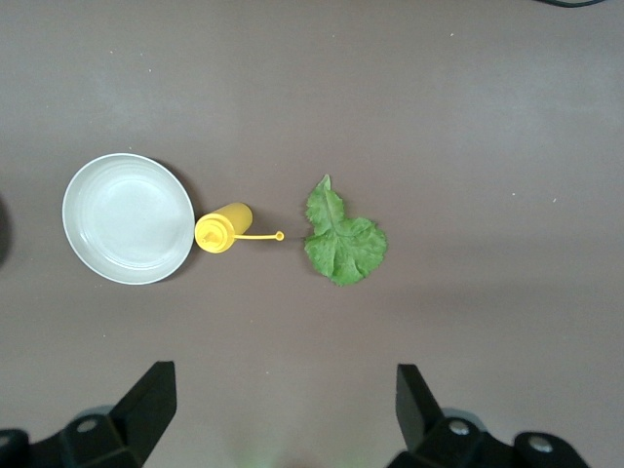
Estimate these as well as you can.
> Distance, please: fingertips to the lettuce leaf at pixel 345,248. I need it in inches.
16.6
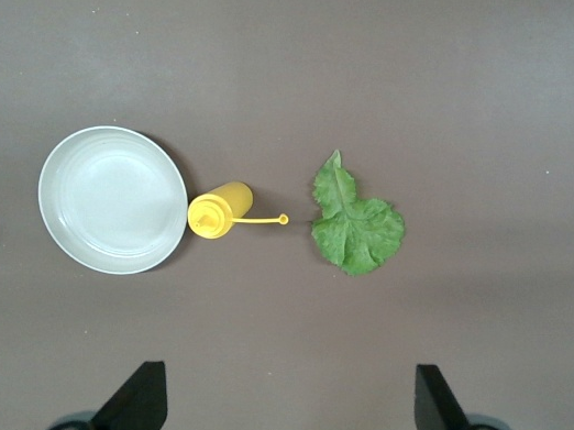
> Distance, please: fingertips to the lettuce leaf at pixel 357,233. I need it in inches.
16.6
